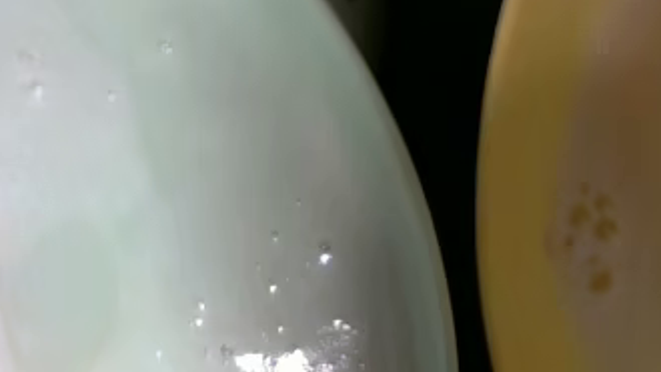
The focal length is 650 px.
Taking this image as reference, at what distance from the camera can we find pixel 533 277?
0.084 meters

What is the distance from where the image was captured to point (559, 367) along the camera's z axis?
8.3 centimetres

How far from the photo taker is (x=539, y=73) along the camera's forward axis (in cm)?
8.0

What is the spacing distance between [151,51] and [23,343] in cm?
5.6

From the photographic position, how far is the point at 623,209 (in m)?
0.082

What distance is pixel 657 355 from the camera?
8.2 cm

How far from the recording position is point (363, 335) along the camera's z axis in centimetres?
9.5

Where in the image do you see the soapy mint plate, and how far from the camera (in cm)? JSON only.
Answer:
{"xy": [89, 205], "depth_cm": 10.9}

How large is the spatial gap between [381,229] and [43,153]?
0.056m

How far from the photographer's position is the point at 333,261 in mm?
96

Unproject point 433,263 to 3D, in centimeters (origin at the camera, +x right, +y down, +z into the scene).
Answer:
(1.5, 1.1, 9.1)

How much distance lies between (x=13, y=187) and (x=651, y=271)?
0.325ft

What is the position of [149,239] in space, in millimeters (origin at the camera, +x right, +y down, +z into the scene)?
(-28, 8, 106)

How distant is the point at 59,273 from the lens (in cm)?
11.3
